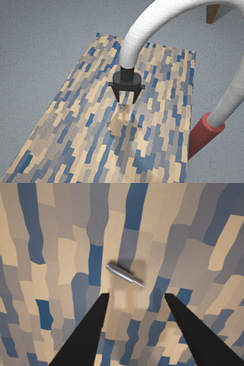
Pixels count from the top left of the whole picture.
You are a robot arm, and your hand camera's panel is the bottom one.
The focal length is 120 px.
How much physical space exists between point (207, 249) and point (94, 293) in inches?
6.09

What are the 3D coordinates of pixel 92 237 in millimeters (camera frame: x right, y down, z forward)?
(-35, -43, 140)

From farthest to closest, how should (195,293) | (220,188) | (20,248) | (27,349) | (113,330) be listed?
(27,349) > (113,330) > (195,293) > (20,248) > (220,188)

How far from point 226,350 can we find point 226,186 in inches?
5.71

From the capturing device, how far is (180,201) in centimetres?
12.3

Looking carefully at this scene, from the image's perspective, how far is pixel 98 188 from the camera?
12.0 cm

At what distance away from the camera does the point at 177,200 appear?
0.402 ft

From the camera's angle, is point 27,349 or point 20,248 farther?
point 27,349

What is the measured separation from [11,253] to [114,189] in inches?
5.84

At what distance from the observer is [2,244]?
146 mm

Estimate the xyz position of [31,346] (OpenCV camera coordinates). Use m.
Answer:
(-0.170, 0.135, 0.225)

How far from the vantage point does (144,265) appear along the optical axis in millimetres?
153

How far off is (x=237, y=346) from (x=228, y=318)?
0.075m

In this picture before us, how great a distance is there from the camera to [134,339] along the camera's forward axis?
0.688ft

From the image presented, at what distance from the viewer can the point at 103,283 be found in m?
0.165

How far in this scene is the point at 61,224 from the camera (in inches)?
5.31

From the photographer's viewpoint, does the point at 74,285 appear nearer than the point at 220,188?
No
